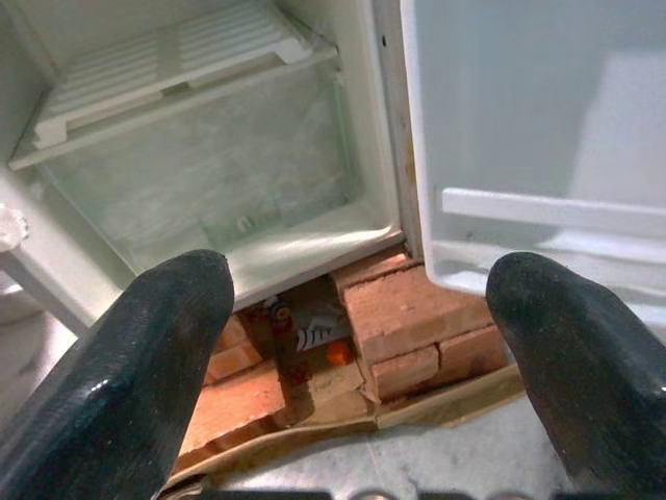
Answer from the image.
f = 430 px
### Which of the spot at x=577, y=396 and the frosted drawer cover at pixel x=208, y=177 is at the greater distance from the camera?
frosted drawer cover at pixel x=208, y=177

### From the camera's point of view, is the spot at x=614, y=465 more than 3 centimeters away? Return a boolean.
true

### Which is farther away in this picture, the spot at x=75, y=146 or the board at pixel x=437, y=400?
board at pixel x=437, y=400

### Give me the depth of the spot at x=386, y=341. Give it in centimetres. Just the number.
55.1

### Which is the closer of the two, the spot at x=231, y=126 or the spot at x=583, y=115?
spot at x=583, y=115

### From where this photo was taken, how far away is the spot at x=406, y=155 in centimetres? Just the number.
45.7

